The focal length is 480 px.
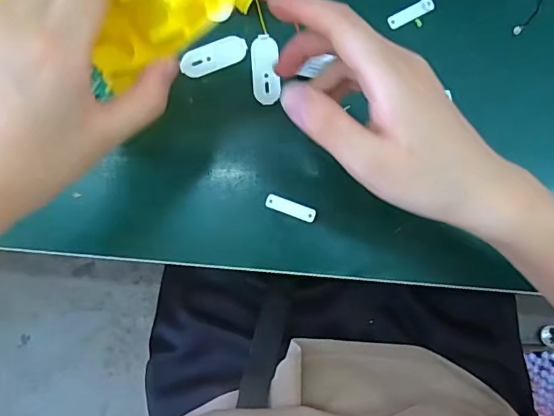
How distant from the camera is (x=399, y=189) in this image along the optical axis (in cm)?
22.7

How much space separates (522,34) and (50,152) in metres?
0.341

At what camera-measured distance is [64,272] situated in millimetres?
1066

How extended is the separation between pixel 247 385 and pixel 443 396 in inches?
6.27

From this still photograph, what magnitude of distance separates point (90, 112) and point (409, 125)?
144 mm

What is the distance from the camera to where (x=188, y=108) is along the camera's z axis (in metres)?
0.358

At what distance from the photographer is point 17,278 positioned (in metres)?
1.038

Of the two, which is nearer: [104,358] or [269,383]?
[269,383]

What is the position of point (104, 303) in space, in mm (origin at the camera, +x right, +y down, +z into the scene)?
(-378, 211, 1075)

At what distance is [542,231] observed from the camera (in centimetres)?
23.1

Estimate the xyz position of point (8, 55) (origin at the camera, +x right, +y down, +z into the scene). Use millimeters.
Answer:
(-107, -61, 196)

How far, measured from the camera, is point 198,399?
42.7 cm

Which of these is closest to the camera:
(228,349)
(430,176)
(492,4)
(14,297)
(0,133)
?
(0,133)

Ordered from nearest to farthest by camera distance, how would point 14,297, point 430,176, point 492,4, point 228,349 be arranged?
point 430,176
point 492,4
point 228,349
point 14,297

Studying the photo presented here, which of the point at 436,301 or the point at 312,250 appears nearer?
the point at 312,250

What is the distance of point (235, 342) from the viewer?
0.433 m

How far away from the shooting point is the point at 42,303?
106.0 cm

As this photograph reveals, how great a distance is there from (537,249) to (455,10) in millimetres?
212

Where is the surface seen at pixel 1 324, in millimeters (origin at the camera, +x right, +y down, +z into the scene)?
(-586, 249, 1048)

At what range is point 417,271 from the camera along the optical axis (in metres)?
0.351

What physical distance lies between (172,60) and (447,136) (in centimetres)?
13.8

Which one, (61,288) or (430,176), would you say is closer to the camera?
(430,176)
